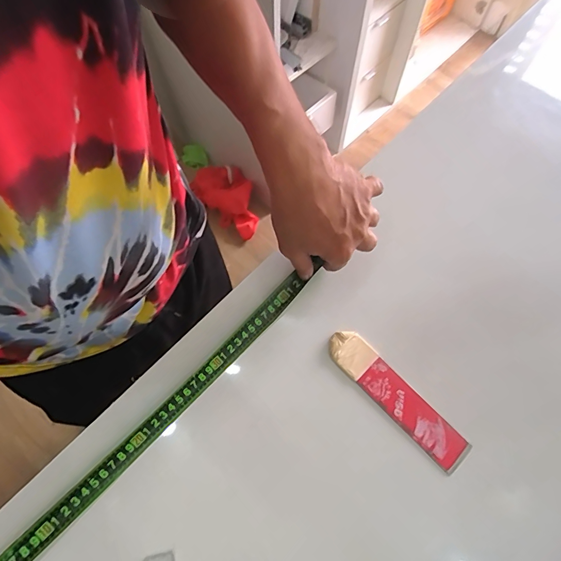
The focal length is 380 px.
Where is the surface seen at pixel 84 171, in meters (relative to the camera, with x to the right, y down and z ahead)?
(-0.130, -0.072, 0.253)

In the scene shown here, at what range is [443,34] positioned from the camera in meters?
1.84

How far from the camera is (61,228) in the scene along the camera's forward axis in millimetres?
262

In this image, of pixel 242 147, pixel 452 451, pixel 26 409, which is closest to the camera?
pixel 452 451

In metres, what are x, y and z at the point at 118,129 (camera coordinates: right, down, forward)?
(-0.104, -0.097, 0.246)

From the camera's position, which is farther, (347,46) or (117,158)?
(347,46)

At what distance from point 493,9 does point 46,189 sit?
2.17 meters

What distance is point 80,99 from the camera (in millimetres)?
222

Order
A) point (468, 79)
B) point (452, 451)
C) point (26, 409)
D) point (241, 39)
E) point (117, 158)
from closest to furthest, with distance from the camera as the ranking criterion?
1. point (117, 158)
2. point (241, 39)
3. point (452, 451)
4. point (468, 79)
5. point (26, 409)

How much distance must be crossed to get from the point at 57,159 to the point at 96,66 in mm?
59

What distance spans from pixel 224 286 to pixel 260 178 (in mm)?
785

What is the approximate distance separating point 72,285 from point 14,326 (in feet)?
0.21

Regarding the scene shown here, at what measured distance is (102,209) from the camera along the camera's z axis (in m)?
0.28

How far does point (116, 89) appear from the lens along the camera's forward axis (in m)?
0.23

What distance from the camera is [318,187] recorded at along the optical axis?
1.018 feet

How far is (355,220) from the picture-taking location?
0.34 m

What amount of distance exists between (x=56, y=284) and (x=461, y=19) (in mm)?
2185

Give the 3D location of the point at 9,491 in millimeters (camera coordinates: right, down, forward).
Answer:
(-676, 524, 949)

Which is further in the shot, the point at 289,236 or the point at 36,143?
the point at 289,236

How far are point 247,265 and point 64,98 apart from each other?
1.20 m

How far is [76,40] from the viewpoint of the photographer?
20.1 centimetres

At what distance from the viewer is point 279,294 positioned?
0.42 m

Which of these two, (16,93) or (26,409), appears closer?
(16,93)
